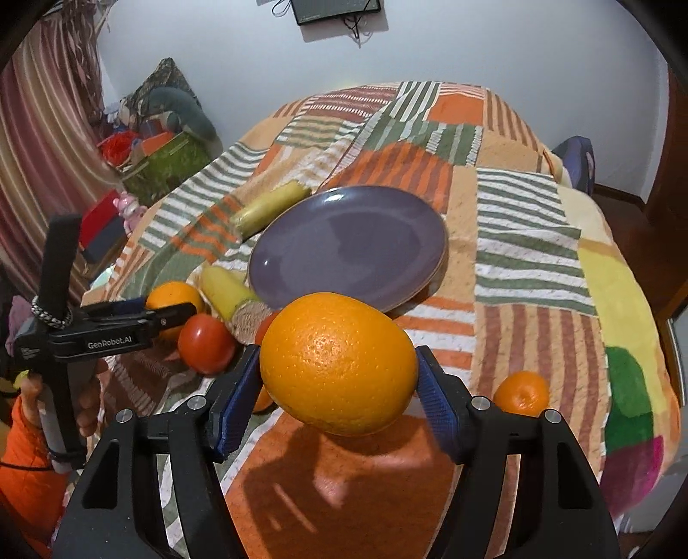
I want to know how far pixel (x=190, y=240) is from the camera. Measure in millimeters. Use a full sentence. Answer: Pixel (x=190, y=240) lies at roughly 328 mm from the camera.
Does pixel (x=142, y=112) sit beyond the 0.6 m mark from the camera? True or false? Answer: True
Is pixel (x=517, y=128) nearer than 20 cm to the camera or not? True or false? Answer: False
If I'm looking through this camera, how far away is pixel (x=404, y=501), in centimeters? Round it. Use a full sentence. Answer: From the lens, pixel (x=404, y=501) is about 10 cm away.
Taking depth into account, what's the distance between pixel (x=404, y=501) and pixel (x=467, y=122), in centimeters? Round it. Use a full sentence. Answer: The straight-line distance between pixel (x=404, y=501) and pixel (x=467, y=122) is 58 cm.
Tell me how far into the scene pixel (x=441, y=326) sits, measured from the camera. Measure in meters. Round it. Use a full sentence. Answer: Measured from the camera, pixel (x=441, y=326) is 0.18 m away.
